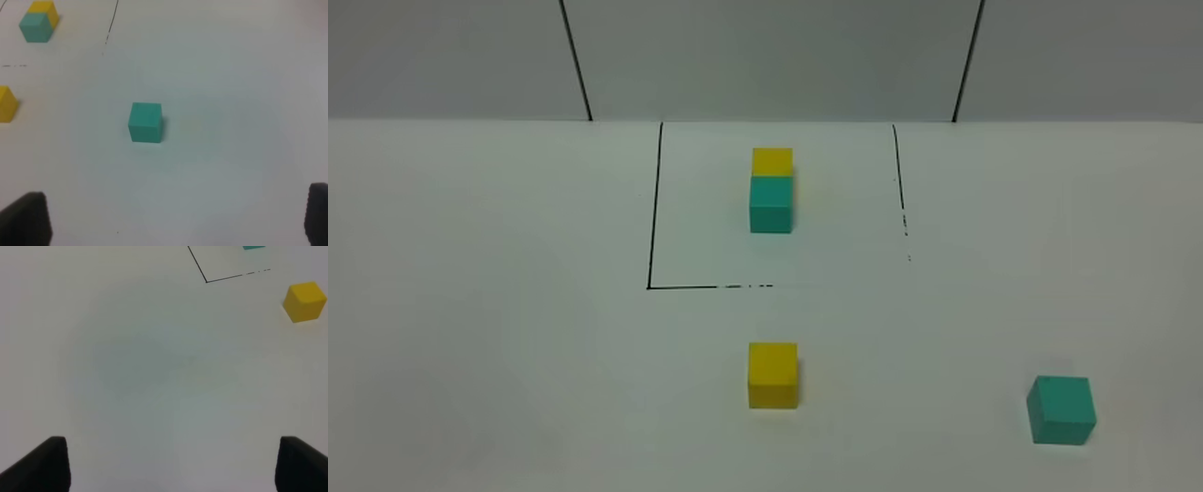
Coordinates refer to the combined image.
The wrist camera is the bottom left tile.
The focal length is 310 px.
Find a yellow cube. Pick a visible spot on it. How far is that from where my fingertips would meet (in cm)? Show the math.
Where the fingertips would meet: pixel (175, 446), depth ≈ 12.4 cm
Yellow cube: pixel (305, 301), depth ≈ 43.9 cm
Forward = object depth - fingertip depth = 43.9 - 12.4 = 31.5 cm
Right of the fingertips ≈ 19.0 cm
Down from the fingertips ≈ -12.6 cm
Distance = √(forward² + right² + down²) = √(31.5² + 19.0² + (-12.6)²) = 38.9 cm
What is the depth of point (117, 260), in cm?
57.3
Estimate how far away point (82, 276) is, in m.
0.541
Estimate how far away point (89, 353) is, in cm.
42.6
